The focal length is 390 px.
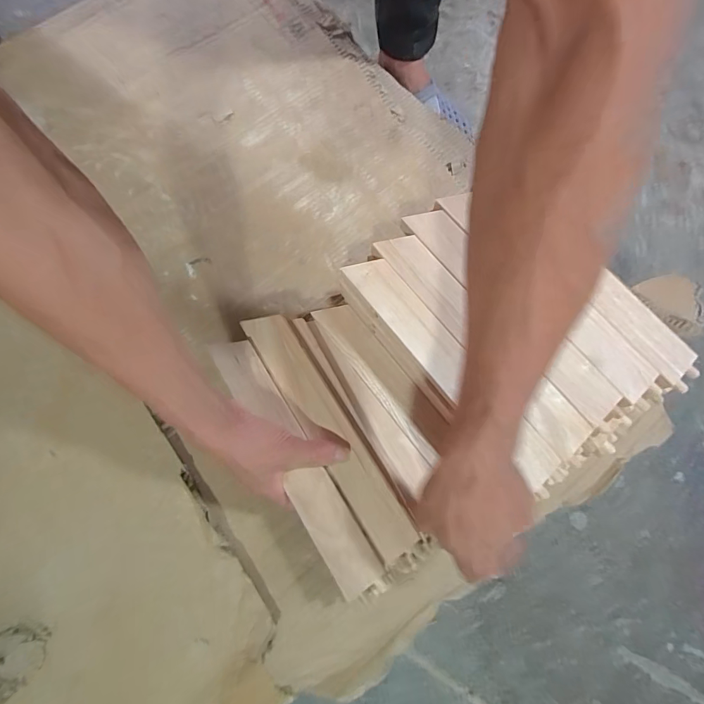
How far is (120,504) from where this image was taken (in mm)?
447

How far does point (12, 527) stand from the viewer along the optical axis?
1.464 ft

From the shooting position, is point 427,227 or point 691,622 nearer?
point 427,227

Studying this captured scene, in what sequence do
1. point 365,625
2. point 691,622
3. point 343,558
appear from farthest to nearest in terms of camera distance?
point 691,622 > point 365,625 > point 343,558

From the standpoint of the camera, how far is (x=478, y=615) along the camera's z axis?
520mm

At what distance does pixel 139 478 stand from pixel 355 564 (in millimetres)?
264

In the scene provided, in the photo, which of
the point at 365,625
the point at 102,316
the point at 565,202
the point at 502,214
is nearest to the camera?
the point at 565,202

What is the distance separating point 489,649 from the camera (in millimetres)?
515

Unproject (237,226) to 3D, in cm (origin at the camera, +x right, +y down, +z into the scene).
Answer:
(-16.0, -17.5, 54.8)

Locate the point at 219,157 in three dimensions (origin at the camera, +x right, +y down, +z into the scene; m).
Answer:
(-0.191, -0.280, 0.566)

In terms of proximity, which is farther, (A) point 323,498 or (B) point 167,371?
(A) point 323,498

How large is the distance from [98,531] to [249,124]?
1.860 ft

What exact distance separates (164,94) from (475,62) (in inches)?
21.42

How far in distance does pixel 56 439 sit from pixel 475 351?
49.2cm

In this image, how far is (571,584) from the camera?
1.757ft

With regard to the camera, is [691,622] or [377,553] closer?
[377,553]

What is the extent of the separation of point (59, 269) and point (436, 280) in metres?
0.325

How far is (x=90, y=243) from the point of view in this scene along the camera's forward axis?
25.6 centimetres

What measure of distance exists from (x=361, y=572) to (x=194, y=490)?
207mm

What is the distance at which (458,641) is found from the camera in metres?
0.513

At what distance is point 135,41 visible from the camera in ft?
1.972

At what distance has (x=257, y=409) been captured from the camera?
0.411 meters

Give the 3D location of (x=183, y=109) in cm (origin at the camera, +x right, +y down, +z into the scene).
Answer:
(-24.9, -36.0, 58.3)
